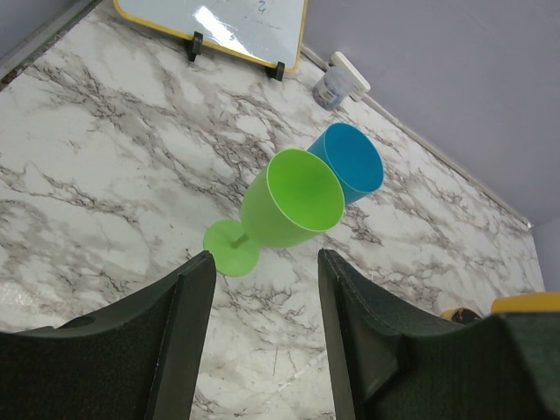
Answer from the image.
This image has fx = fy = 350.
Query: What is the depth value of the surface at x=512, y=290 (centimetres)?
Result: About 76.0 centimetres.
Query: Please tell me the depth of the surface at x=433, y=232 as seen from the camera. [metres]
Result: Looks like 0.684 metres.
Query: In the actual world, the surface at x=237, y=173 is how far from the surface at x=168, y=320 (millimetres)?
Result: It's about 409 millimetres.
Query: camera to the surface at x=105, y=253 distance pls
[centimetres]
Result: 35.2 centimetres.
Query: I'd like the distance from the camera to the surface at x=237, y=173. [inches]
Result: Its depth is about 19.1 inches.
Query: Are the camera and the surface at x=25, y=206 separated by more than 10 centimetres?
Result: yes
